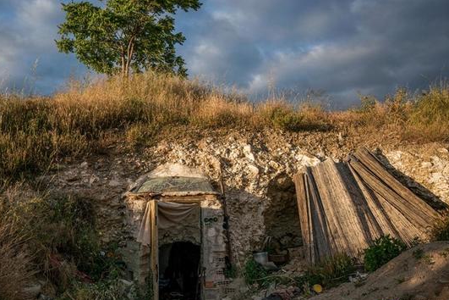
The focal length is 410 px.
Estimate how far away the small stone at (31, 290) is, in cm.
600.6
